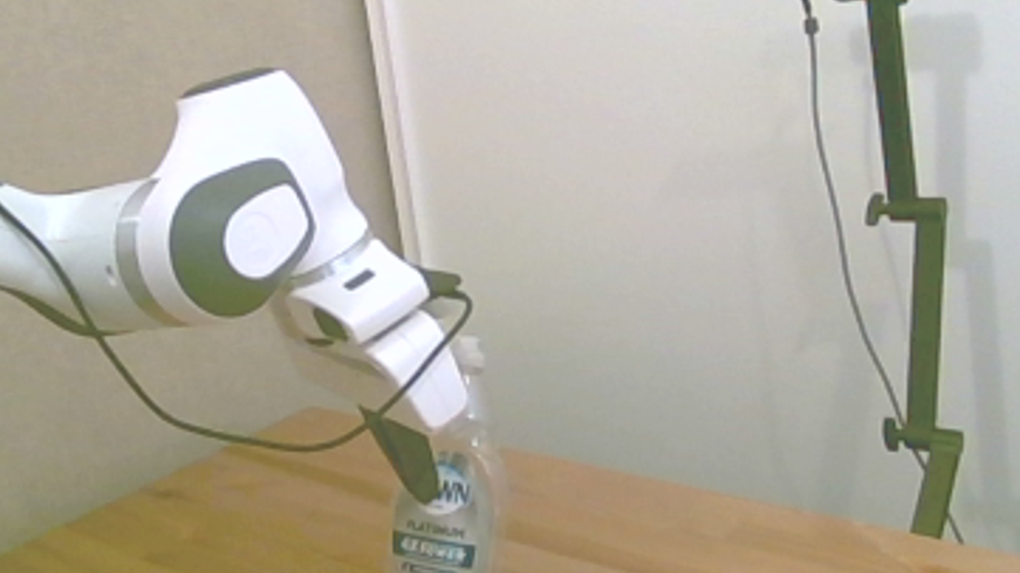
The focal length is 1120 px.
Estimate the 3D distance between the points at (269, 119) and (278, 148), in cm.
1.8
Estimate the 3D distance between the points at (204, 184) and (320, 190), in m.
0.094
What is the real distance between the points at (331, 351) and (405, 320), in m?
0.100
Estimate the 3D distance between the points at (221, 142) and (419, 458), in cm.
28.7
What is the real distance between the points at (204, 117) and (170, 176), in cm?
4.8
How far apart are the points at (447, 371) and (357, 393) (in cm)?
10.2
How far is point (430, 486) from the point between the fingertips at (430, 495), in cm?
1.4
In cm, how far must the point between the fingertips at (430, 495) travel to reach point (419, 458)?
4.3
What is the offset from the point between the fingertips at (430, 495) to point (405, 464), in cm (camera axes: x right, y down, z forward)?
-1.8, -2.8, -2.9
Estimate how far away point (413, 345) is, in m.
0.715
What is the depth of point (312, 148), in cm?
71.3
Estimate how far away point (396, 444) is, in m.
0.815
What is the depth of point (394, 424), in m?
0.800
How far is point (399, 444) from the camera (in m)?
0.810
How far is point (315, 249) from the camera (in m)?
0.724
